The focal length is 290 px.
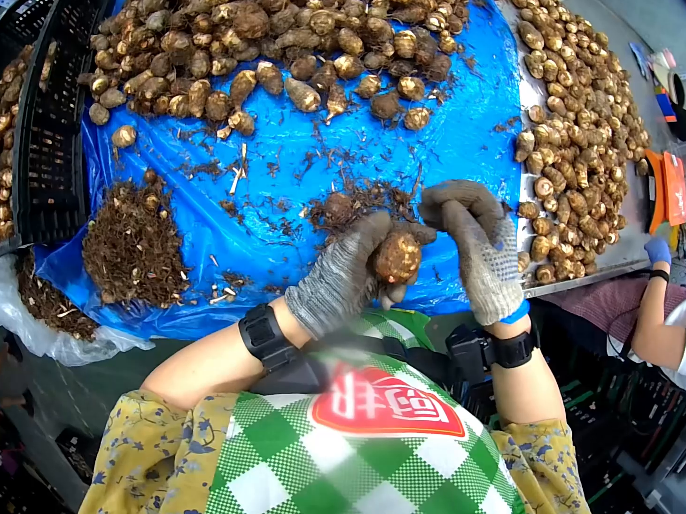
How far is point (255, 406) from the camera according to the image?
185 mm

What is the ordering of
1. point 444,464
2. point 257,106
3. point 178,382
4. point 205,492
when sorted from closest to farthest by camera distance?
point 205,492, point 444,464, point 178,382, point 257,106

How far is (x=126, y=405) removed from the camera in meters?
0.18

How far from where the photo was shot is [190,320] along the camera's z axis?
0.41 meters

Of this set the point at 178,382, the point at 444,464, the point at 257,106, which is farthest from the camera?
the point at 257,106

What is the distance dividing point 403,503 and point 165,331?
0.42 meters

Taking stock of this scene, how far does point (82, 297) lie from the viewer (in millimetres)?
344

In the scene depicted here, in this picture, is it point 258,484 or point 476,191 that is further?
point 476,191

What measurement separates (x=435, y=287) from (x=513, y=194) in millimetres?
242

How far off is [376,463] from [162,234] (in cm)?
43.3

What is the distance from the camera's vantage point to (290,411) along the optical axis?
7.09 inches

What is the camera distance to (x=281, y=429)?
165 millimetres

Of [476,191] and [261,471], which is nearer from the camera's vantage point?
[261,471]

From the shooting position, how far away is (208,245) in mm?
430

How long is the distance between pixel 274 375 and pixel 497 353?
0.22 metres

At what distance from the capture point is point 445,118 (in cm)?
43.7

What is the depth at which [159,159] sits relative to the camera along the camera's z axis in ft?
1.29

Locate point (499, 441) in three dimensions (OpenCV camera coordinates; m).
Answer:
(0.154, 0.177, 0.205)

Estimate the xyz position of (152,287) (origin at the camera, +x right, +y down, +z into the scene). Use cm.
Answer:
(-31.4, 4.7, 39.7)

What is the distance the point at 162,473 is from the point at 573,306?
97.5cm

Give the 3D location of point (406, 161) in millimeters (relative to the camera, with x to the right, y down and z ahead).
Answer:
(102, -156, 443)

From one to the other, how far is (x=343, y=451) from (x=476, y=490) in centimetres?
9.9

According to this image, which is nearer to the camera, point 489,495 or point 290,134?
point 489,495
